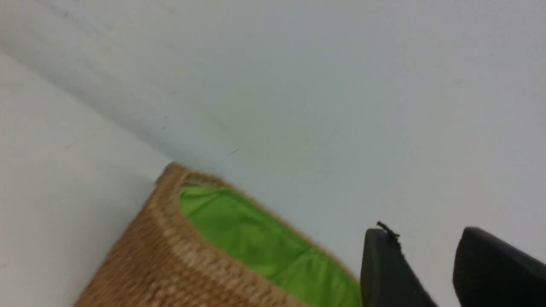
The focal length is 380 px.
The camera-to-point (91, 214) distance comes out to 35.8 cm.
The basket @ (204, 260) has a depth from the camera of 27.4 cm.
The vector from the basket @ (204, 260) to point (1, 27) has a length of 38.1 cm.
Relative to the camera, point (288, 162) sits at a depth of 48.8 cm.
